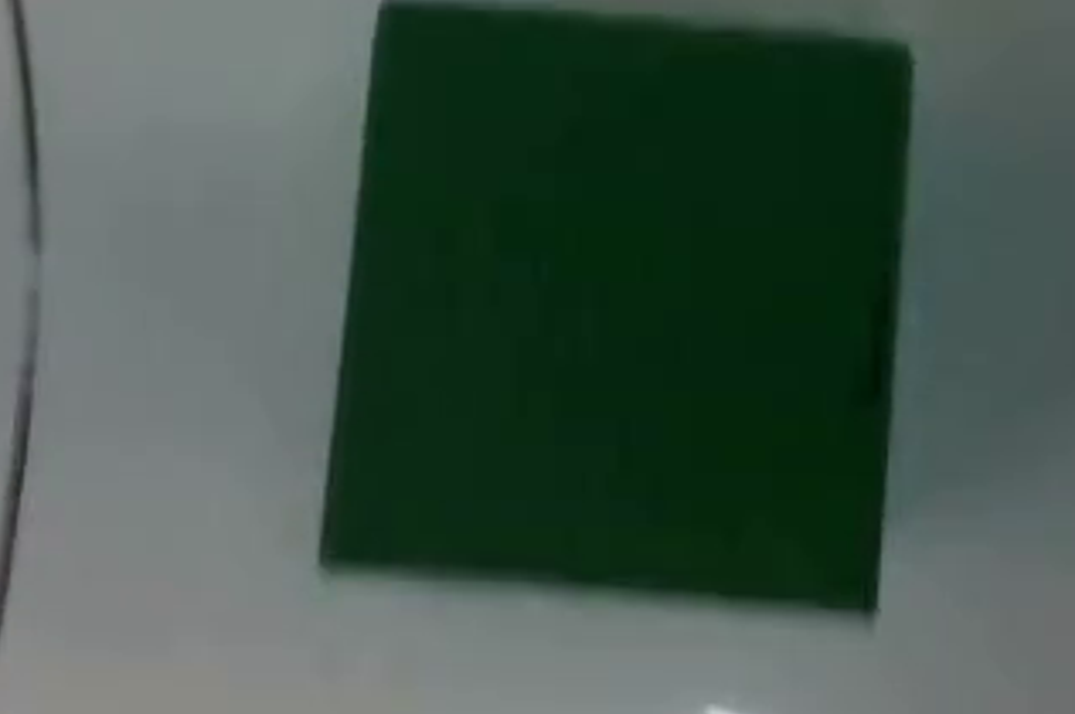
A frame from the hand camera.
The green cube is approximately 0.047 meters in width.
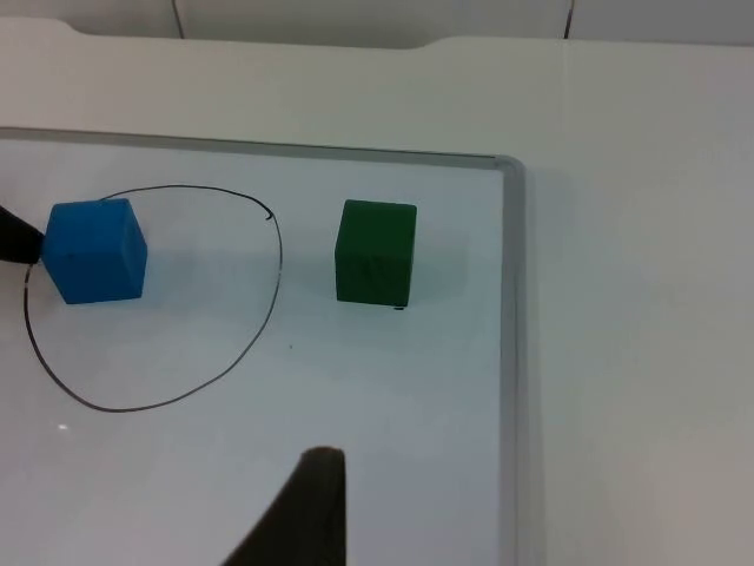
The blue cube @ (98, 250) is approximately 0.074 meters in width.
